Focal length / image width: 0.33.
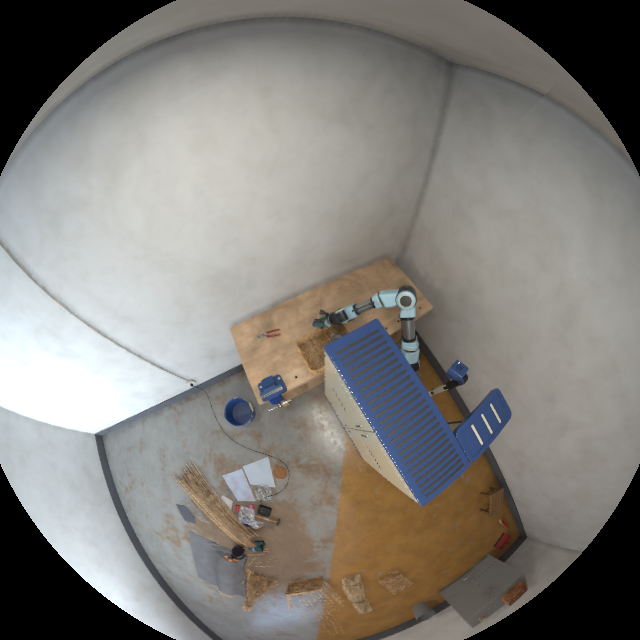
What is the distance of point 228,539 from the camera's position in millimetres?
1254

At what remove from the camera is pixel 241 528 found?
52.66 inches

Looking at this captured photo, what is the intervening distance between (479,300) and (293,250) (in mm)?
1390

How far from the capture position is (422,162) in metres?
1.033

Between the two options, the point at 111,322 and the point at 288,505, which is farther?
the point at 288,505

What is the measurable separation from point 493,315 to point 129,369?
2.857 metres

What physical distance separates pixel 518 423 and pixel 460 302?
126.8 centimetres

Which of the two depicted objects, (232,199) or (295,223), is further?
(295,223)

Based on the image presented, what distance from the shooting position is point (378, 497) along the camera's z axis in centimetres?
154.8

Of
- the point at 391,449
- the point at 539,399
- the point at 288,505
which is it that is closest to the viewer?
the point at 391,449

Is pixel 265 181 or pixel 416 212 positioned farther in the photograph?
pixel 416 212

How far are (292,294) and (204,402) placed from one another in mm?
1654

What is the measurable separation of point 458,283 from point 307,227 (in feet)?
4.017

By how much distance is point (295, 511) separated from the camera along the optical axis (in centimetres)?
149.9

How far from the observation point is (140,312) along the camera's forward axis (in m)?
0.930

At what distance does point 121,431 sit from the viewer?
174.4 cm

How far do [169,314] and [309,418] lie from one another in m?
1.604

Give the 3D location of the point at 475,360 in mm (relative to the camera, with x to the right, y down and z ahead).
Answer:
(1391, 362, 1512)

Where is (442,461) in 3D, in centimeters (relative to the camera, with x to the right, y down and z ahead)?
(45.6, 52.6, 56.9)

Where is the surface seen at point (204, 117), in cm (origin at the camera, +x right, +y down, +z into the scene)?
(-41.1, -72.1, 42.0)

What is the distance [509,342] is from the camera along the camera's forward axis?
110.5 centimetres

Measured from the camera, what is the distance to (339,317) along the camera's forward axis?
1120mm

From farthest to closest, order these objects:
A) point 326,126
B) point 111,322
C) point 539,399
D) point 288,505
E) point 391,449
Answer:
point 288,505, point 539,399, point 111,322, point 326,126, point 391,449
